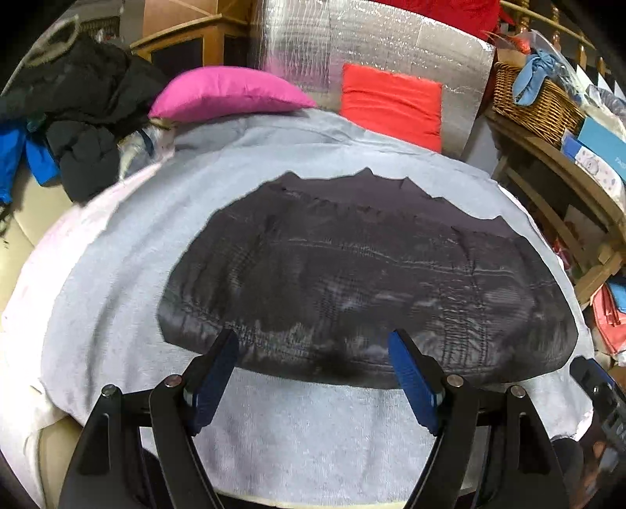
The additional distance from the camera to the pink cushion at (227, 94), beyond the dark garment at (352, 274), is 8 in.
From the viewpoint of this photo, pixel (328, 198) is 13 in away.
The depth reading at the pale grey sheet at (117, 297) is 9 in.
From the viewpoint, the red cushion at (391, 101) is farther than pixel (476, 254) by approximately 17 in.
